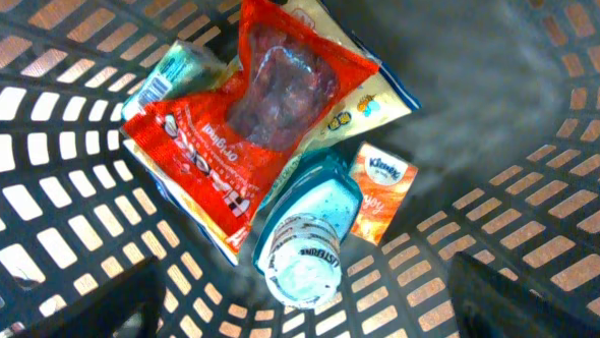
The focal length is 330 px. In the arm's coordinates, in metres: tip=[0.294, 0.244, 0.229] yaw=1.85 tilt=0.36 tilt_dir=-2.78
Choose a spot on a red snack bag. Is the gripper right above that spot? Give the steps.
Red snack bag: pixel (219, 135)
Where the gripper would land: (310, 220)
Error right in the image ≈ -0.061 m
Error up in the image ≈ 0.035 m
Image right, in the arm's axes = (cos(yaw), sin(yaw)) = (cos(1.85), sin(1.85)) = (-0.276, 0.961)
Image up, in the arm's axes = (-sin(yaw), cos(yaw)) = (-0.961, -0.276)
Move = error right × image right + error up × image up = -0.061 × (-0.276, 0.961) + 0.035 × (-0.961, -0.276) = (-0.017, -0.068) m
Target = tip + move = (0.294, 0.244) + (-0.017, -0.068) = (0.277, 0.176) m
Distance to move = √((-0.017)² + (-0.068)²) = 0.070 m
Lined up (within 0.02 m)? 0.070 ≥ 0.02, so no
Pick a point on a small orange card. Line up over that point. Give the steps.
Small orange card: pixel (383, 175)
Where the gripper would land: (310, 220)
Error right in the image ≈ 0.058 m
Error up in the image ≈ 0.002 m
Image right, in the arm's axes = (cos(yaw), sin(yaw)) = (cos(1.85), sin(1.85)) = (-0.276, 0.961)
Image up, in the arm's axes = (-sin(yaw), cos(yaw)) = (-0.961, -0.276)
Move = error right × image right + error up × image up = 0.058 × (-0.276, 0.961) + 0.002 × (-0.961, -0.276) = (-0.018, 0.055) m
Target = tip + move = (0.294, 0.244) + (-0.018, 0.055) = (0.276, 0.299) m
Distance to move = √((-0.018)² + 0.055²) = 0.058 m
Lined up before the move (within 0.02 m)? 0.058 ≥ 0.02, so no
